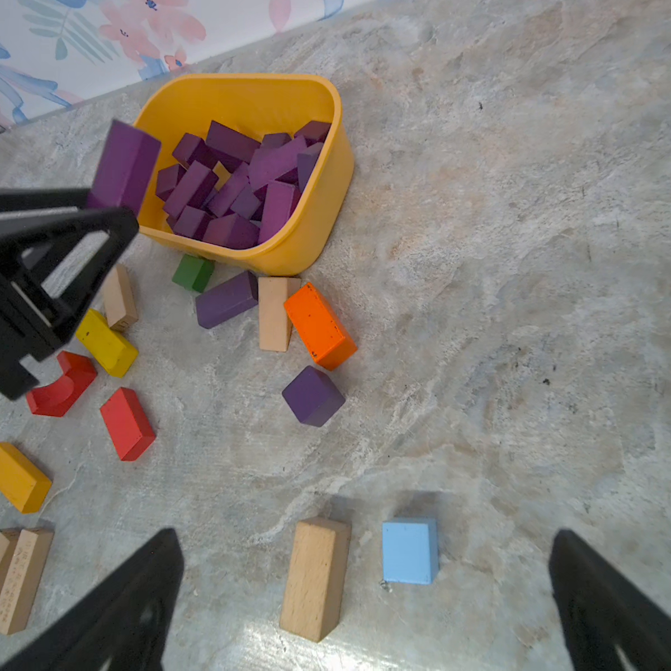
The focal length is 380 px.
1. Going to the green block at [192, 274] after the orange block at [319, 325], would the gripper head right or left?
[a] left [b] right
a
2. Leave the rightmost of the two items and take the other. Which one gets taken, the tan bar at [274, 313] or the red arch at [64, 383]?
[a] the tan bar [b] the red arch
b
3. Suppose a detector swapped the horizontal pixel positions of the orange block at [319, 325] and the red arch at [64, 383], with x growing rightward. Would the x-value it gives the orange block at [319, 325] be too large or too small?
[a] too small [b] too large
a
